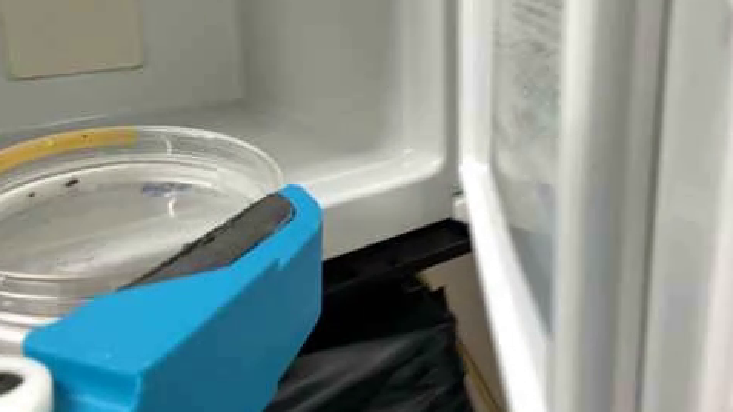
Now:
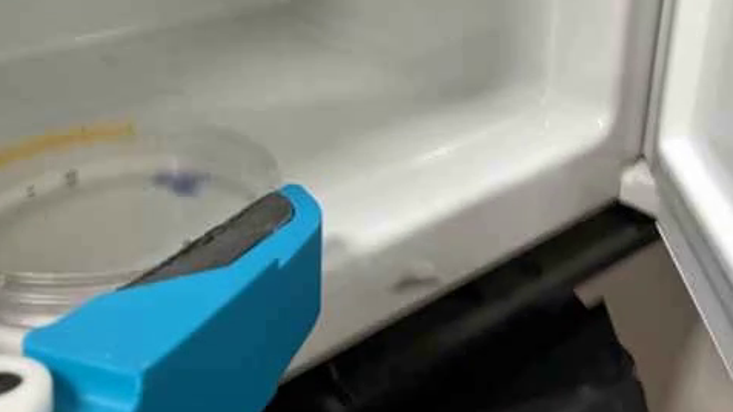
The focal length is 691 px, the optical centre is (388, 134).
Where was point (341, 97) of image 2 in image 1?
[271, 153]
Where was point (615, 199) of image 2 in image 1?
[448, 218]
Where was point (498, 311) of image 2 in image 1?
[363, 279]
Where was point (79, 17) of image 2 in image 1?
[85, 103]
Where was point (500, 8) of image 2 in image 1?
[377, 93]
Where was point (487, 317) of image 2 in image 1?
[356, 282]
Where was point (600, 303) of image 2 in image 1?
[440, 287]
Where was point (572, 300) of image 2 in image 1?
[420, 284]
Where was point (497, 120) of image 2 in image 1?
[372, 163]
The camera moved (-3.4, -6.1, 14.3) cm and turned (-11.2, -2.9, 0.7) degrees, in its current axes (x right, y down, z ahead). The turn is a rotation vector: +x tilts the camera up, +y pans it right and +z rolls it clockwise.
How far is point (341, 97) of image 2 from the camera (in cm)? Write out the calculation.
Match in image 1: (271, 153)
Lens distortion: small
Corrected for the turn = (271, 153) rotated by (11.2, 2.9, -0.7) degrees = (305, 18)
Parallax in y = 18 - 97 = -79 px
Pixels from centre = 18 - 134 = -116 px
Depth = (focal length * move down - pixels from centre * move ahead) / parallax = (691 * (-6.1) - (-116) * 14.3) / (-79) = (-4215.1 - (-1658.8)) / (-79) = -2556.3 / (-79) = 32.4 cm
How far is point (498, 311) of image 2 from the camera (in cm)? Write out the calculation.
Match in image 1: (363, 279)
Lens distortion: small
Corrected for the turn = (363, 279) rotated by (11.2, 2.9, -0.7) degrees = (399, 142)
Parallax in y = 142 - 311 = -169 px
Pixels from centre = 142 - 134 = 8 px
Depth = (focal length * move down - pixels from centre * move ahead) / parallax = (691 * (-6.1) - 8 * 14.3) / (-169) = (-4215.1 - 114.4) / (-169) = -4329.5 / (-169) = 25.6 cm
